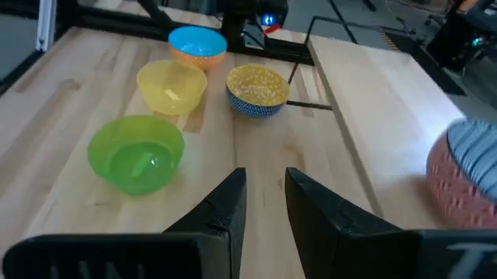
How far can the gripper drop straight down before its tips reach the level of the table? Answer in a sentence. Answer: I'd estimate 22.9 centimeters.
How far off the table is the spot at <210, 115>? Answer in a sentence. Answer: Its height is 0.0 centimeters.
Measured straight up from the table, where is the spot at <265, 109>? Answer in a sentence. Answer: It's 4.8 centimeters up.
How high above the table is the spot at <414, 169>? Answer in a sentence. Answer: It's 14.8 centimeters up.
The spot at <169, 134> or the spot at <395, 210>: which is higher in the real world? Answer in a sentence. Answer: It's the spot at <395, 210>.
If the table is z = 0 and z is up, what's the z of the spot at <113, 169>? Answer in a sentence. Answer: It's 0.0 centimeters up.
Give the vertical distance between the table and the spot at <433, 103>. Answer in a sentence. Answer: It's 14.9 centimeters up.
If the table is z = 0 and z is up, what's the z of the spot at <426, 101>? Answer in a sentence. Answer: It's 14.8 centimeters up.
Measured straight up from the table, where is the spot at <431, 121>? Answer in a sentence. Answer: Its height is 14.9 centimeters.
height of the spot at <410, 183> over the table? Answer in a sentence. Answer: It's 14.8 centimeters up.
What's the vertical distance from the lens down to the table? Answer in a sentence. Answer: It's 31.8 centimeters up.
